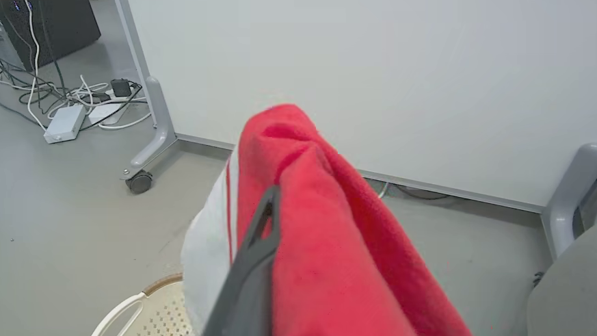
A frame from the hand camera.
[request] What is the true 3D distance from the surface at column 431, row 94 to the surface at column 208, row 161?
[reply] Approx. 62.3 centimetres.
[request] More than 100 centimetres between the camera and the surface at column 177, row 315? Answer yes or no.
[reply] No.
[request] How much farther from the viewer is the surface at column 208, row 161 than the surface at column 446, row 92?
[reply] Approx. 34.7 centimetres.
[request] Where along the depth axis is the surface at column 115, row 130, counting from the camera?
[reply] Approx. 112.9 centimetres.
[request] Estimate how far the surface at column 177, row 315 lies from the surface at column 582, row 175 in the physical scene.
[reply] Approx. 76.9 centimetres.
[request] Farther one, the surface at column 17, row 16 or the surface at column 431, row 94?
[reply] The surface at column 17, row 16.
[request] What's the distance to the surface at column 582, row 175 from the camera position?
[reply] Approx. 61.6 centimetres.
